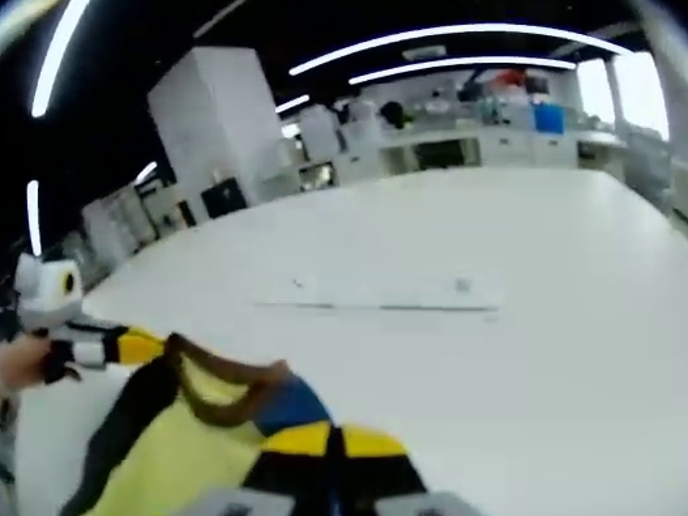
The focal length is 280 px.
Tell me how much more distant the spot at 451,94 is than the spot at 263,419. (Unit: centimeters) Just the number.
499.8
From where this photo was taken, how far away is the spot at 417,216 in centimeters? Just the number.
46.8
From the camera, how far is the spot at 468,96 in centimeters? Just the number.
467.8
